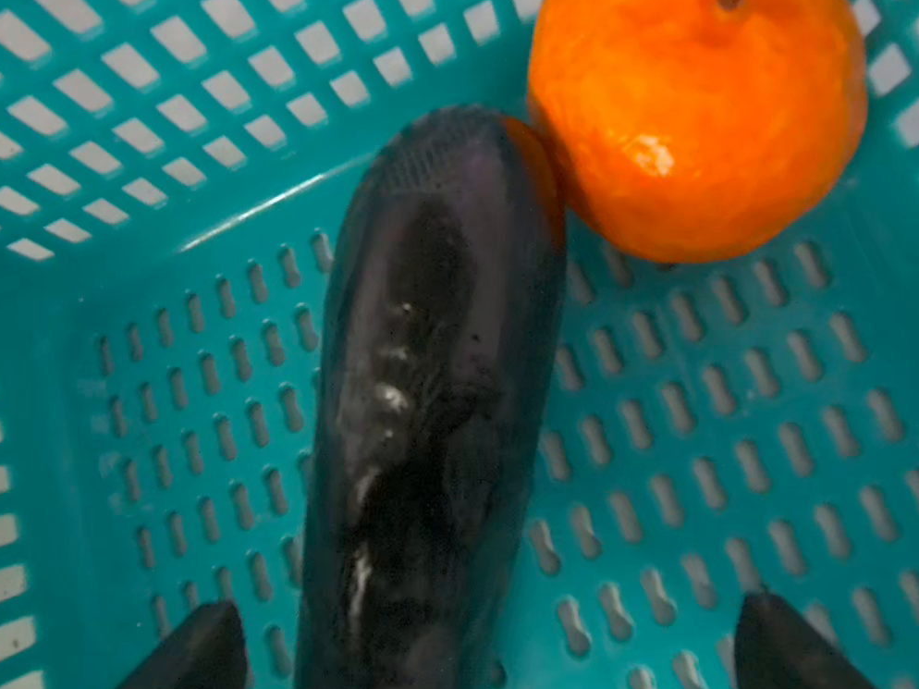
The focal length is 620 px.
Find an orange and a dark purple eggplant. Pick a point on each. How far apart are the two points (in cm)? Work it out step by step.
Orange: pixel (692, 82), depth ≈ 9.8 cm
Dark purple eggplant: pixel (429, 411), depth ≈ 9.5 cm
Difference in the image plane ≈ 6.3 cm
Depth difference = 9.8 - 9.5 = 0.3 cm
Straight-line distance = sqrt(difference in the image plane^2 + depth difference^2) = sqrt(6.3^2 + 0.3^2) = 6.3 cm
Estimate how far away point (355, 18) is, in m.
0.12
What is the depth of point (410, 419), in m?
0.10
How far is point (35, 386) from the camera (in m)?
0.15
